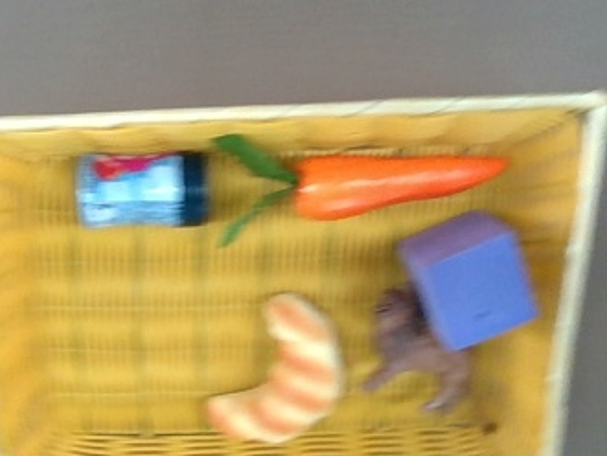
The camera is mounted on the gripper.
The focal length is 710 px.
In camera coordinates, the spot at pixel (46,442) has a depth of 51 cm.
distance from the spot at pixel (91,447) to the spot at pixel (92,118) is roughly 26 cm
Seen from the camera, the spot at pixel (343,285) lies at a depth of 51 cm.
